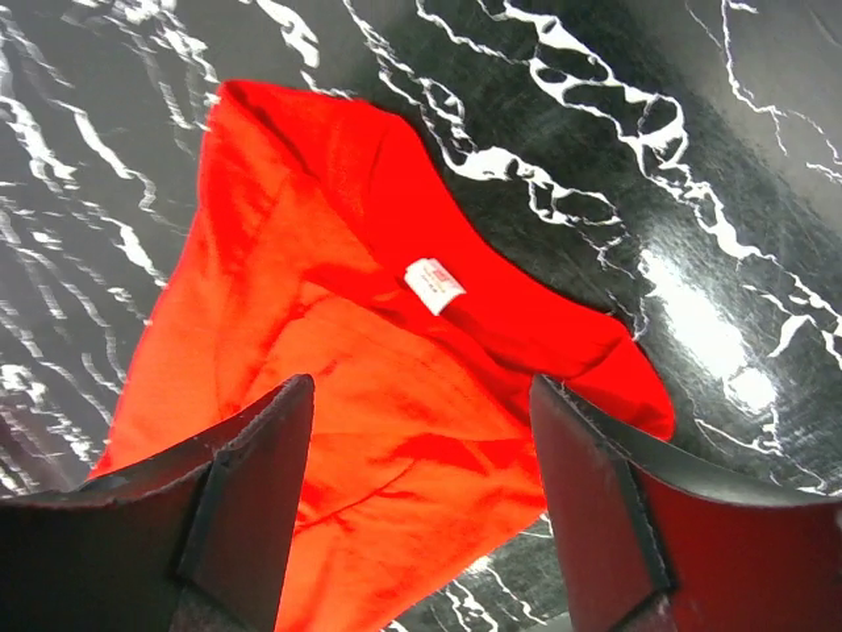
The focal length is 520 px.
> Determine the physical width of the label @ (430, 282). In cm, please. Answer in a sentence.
The label @ (430, 282) is approximately 2.0 cm in width.
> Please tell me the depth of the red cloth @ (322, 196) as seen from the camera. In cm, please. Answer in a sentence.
The red cloth @ (322, 196) sits 27.2 cm from the camera.
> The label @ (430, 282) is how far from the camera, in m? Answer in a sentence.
The label @ (430, 282) lies at roughly 0.263 m from the camera.
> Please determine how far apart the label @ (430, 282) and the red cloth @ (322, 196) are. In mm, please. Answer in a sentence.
The distance separating the label @ (430, 282) and the red cloth @ (322, 196) is roughly 74 mm.
